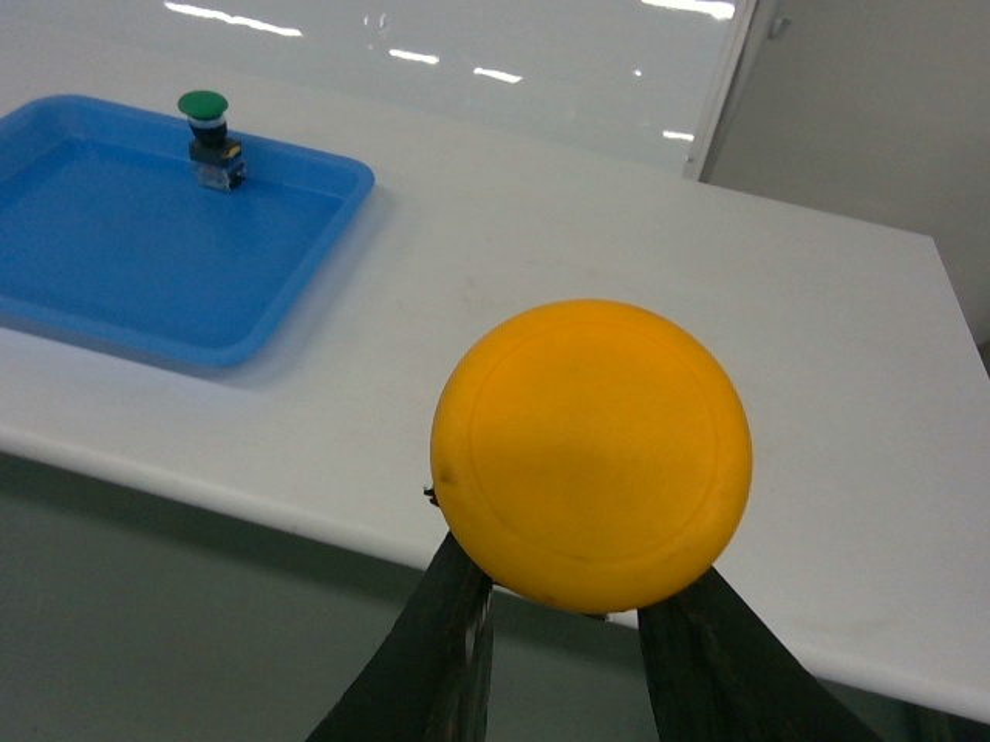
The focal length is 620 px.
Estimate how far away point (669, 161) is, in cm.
68.9
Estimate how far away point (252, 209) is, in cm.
53.8
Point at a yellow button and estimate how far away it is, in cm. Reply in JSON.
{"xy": [593, 459], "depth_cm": 7.0}
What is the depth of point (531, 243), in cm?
56.1
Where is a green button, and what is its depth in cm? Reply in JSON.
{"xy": [201, 104], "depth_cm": 50.1}
